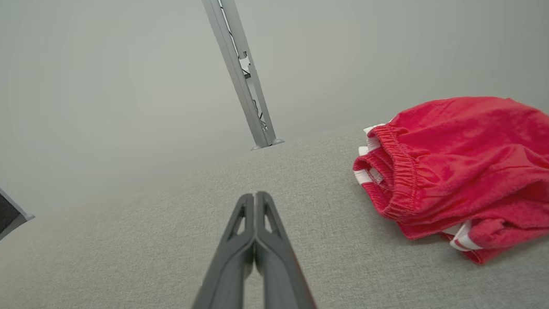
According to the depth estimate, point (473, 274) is 19 cm from the camera.
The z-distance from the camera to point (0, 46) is 59 cm.
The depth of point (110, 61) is 64 cm.
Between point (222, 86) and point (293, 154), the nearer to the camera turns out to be point (293, 154).
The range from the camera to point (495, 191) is 20 cm.
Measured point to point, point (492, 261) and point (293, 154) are 27 cm apart.
